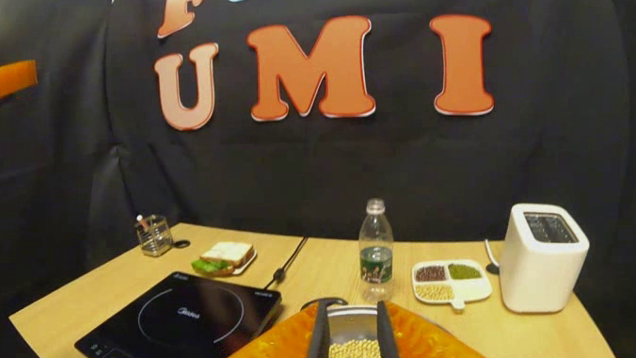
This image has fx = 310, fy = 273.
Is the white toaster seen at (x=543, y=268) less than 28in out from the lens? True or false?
true
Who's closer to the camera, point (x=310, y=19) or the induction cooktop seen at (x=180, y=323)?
induction cooktop seen at (x=180, y=323)
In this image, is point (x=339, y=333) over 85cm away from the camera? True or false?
false
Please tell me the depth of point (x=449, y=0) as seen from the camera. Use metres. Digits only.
0.525
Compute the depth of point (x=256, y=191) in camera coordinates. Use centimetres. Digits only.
87.5
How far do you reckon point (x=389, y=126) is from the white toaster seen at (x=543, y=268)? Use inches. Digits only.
19.5
